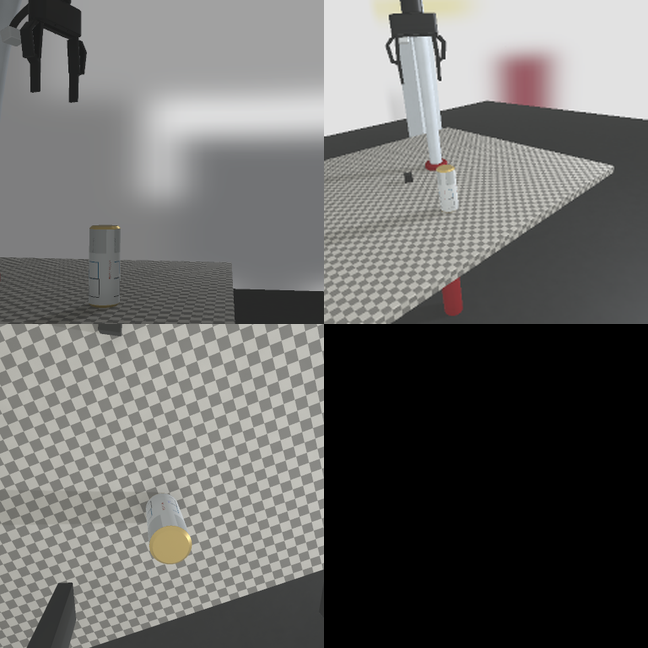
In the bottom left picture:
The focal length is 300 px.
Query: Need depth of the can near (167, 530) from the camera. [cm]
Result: 37 centimetres.
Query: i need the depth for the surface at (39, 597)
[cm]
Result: Its depth is about 53 centimetres.
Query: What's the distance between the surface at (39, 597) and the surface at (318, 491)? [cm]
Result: Approximately 51 centimetres.
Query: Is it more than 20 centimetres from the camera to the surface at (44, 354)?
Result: yep
